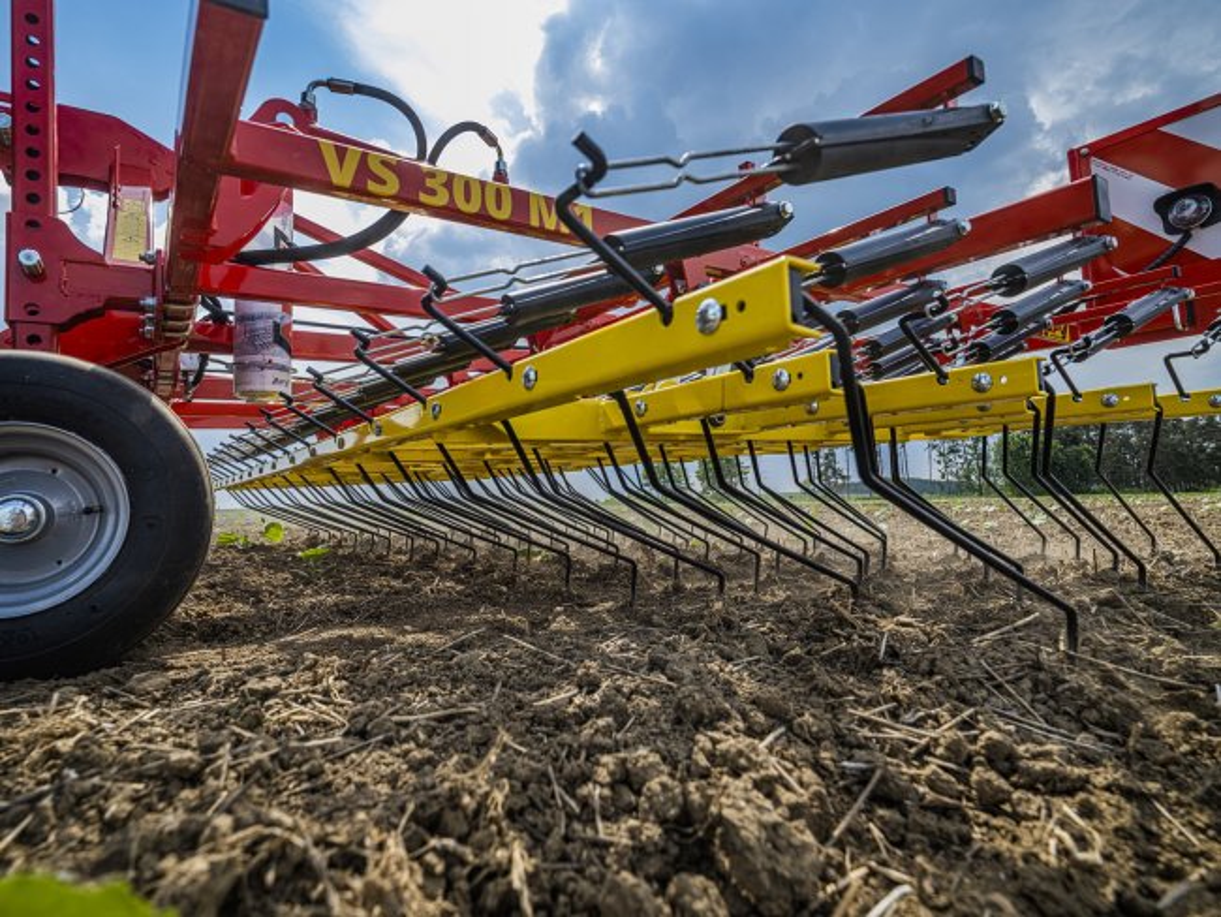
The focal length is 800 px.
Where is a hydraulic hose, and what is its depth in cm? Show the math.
Location: (389, 215)
Edges: (252, 265), (474, 121)
Span in pixels = sqrt((474 - 252)^2 + (265 - 121)^2) = 265 px
Actual span: about 44.9 cm
Depth = focal length * actual span / span in pixels = 800 * 44.9 / 265 = 135.5 cm
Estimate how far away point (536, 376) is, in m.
0.937
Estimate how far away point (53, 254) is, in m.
1.026
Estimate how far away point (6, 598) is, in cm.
87.8
